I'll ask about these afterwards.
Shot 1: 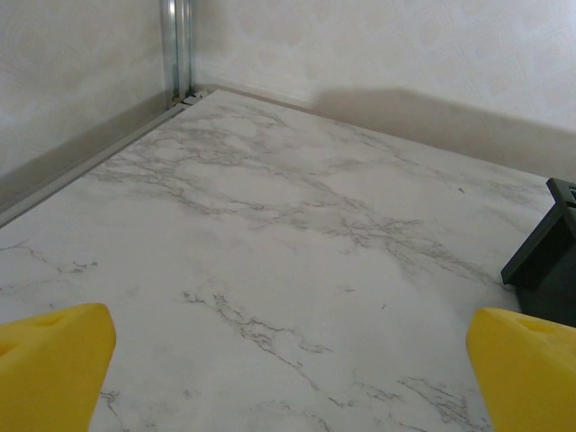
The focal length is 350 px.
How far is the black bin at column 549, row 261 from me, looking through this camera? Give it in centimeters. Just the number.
23.4
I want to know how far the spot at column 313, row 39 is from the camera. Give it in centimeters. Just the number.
43.4
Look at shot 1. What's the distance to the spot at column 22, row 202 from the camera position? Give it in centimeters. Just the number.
28.2
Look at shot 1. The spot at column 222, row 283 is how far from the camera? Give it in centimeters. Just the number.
23.5
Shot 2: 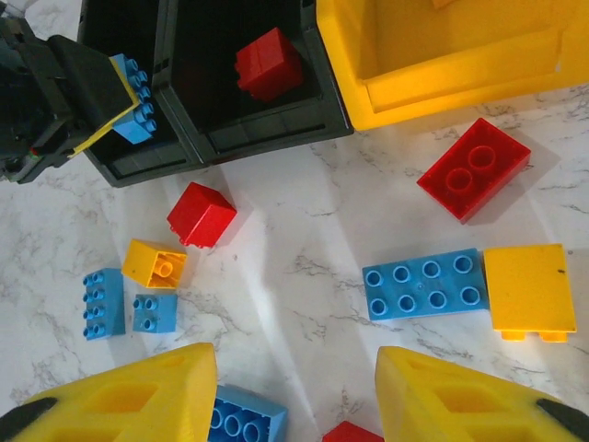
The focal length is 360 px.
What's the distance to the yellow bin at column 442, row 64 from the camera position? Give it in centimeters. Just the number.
18.7
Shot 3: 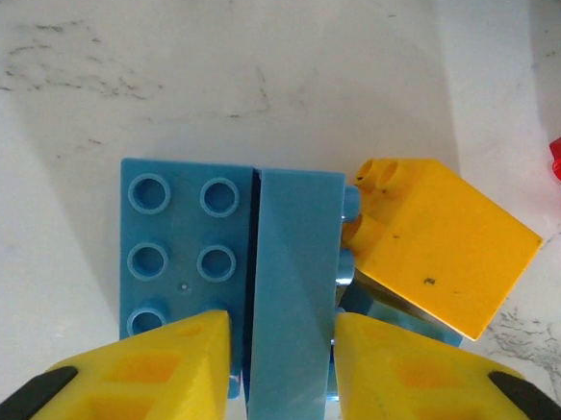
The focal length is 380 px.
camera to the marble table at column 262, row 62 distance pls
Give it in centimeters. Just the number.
10.9
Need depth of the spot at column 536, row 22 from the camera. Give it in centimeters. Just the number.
12.0
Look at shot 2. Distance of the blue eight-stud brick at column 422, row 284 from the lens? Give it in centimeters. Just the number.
19.7
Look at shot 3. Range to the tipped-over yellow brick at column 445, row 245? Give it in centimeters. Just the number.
9.1
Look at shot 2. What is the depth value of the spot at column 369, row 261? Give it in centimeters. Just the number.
23.4
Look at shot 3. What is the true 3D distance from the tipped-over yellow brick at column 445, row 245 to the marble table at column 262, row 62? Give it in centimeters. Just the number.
7.1
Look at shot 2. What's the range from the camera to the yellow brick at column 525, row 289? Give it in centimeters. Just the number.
16.2
